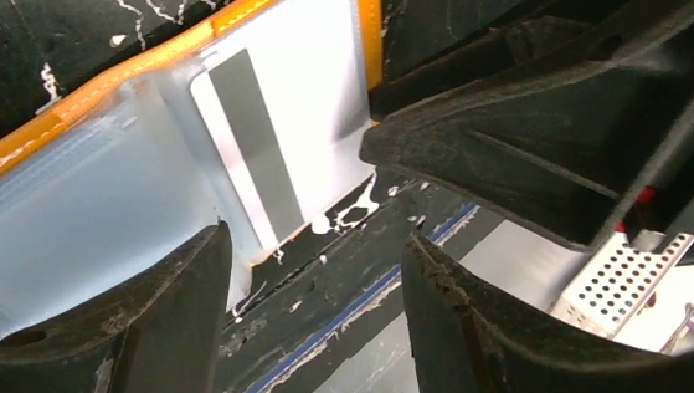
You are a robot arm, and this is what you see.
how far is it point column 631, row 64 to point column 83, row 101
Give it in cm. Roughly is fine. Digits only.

13

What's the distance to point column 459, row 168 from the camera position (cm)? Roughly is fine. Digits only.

18

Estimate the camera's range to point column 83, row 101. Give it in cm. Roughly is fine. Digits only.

12

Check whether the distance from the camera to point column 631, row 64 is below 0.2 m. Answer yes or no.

Yes

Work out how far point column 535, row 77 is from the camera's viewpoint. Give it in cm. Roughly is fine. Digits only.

15

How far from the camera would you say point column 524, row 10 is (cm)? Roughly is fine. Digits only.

18

